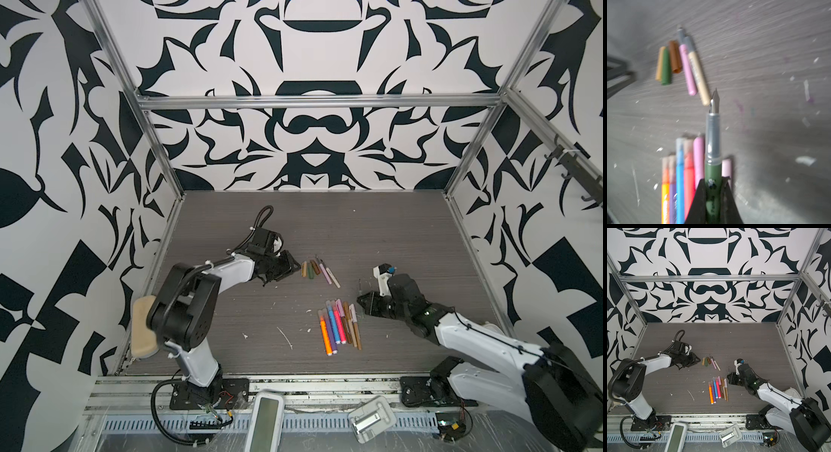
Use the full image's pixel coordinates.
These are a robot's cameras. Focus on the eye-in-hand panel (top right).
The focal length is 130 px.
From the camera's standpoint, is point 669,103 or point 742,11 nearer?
point 742,11

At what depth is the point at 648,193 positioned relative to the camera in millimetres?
227

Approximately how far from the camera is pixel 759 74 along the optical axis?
0.138 m

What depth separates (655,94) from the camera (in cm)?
24.6

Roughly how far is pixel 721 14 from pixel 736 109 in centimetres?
12.6

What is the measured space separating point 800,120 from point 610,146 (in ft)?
1.509

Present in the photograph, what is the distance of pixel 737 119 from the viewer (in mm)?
146

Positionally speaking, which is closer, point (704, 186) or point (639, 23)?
point (704, 186)

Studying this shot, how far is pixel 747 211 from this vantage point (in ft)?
0.425

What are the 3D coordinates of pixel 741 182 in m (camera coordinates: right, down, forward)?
(0.024, 0.072, 0.136)

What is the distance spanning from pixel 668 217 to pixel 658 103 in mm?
174

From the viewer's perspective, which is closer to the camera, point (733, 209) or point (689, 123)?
point (733, 209)

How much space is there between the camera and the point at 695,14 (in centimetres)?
20.3

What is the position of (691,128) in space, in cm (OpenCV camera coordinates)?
(-4.2, 2.3, 18.4)

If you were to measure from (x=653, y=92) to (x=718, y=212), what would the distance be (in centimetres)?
23.8

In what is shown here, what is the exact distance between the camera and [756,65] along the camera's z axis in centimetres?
14.0

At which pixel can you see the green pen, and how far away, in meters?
[712, 168], 0.078 meters

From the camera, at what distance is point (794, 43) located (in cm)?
12.3
